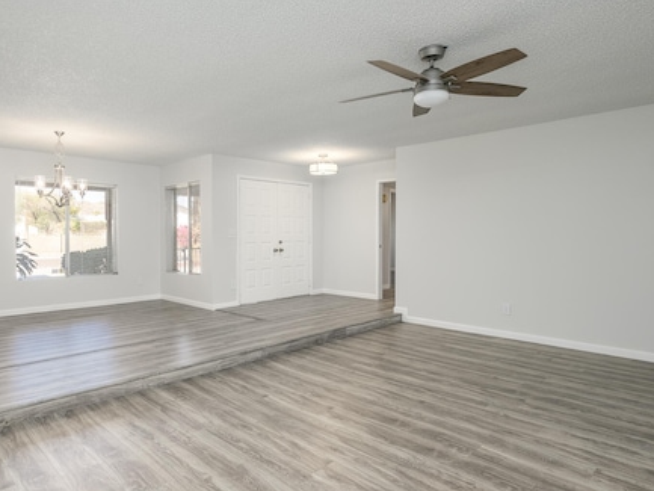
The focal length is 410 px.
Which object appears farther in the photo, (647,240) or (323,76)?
(647,240)

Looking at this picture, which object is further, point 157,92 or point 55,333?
point 55,333

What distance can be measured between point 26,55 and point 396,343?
4763 millimetres

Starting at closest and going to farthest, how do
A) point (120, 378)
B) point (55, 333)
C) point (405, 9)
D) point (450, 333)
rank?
point (405, 9) < point (120, 378) < point (55, 333) < point (450, 333)

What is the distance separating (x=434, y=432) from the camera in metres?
3.01

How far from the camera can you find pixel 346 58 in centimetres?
312

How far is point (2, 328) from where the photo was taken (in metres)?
4.99

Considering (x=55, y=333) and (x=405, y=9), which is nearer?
(x=405, y=9)

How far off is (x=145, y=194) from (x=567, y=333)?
6.83 m

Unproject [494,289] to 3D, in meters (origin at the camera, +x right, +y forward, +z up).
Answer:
(2.16, 5.78, -0.58)

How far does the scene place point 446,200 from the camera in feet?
20.1

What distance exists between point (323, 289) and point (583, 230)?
472 cm

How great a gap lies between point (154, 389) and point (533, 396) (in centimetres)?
328

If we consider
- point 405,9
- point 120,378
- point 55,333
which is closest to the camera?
point 405,9

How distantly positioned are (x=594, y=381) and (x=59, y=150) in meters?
7.21

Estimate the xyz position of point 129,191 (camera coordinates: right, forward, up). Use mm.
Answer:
(-3620, 7124, 992)

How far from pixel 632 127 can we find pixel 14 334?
7515 millimetres

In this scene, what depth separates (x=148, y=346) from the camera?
441cm

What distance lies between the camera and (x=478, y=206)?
588 centimetres

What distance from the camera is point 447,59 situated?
3.22 metres

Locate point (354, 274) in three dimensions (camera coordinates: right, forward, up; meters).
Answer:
(0.47, 8.17, -0.56)

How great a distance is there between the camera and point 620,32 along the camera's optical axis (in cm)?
297

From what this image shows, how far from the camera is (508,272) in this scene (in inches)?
223
